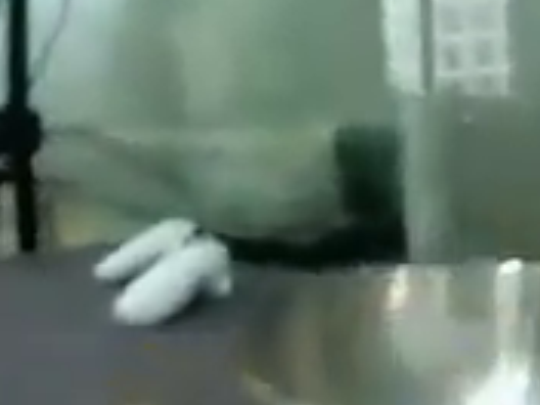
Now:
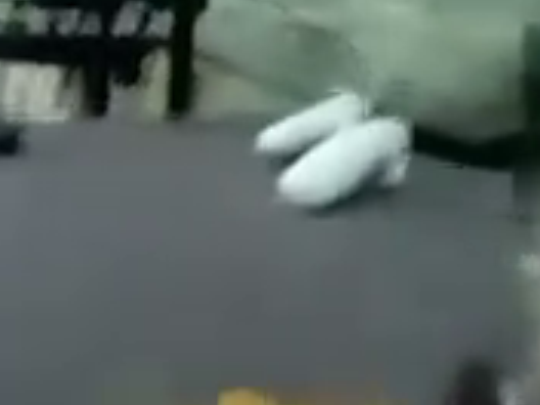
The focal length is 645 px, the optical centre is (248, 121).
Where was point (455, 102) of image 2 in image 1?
[281, 210]
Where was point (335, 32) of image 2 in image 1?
[170, 150]
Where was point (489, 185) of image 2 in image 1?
[314, 282]
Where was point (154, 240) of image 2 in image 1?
[9, 372]
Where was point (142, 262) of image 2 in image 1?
[0, 392]
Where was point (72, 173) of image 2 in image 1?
out of view
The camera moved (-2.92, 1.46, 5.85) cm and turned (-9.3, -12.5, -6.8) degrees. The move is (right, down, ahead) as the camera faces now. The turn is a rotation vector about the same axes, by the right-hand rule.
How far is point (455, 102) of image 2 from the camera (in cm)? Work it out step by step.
Same point in image 1: (281, 210)
Lens distortion: too large to triangulate
Depth by eye ≈ 79.1 cm
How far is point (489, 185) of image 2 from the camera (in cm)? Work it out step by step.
Same point in image 1: (314, 282)
Lens distortion: too large to triangulate
Depth by eye ≈ 53.7 cm
